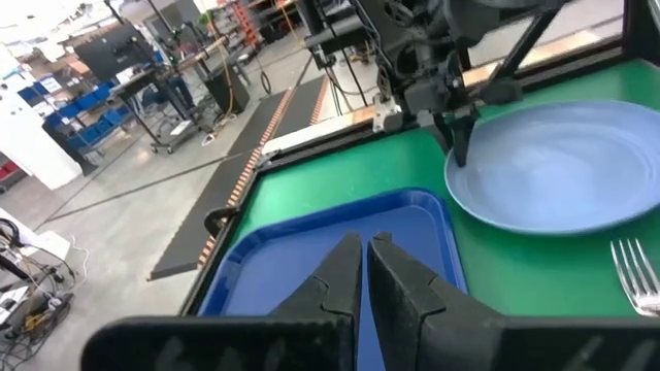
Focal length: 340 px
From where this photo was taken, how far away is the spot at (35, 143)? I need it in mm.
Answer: 4582 millimeters
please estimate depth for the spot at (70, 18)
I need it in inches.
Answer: 171.9 inches
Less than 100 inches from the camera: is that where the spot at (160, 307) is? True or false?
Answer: true
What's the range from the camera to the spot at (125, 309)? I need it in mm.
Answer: 2124 millimeters
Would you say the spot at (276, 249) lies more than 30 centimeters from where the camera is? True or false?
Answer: true
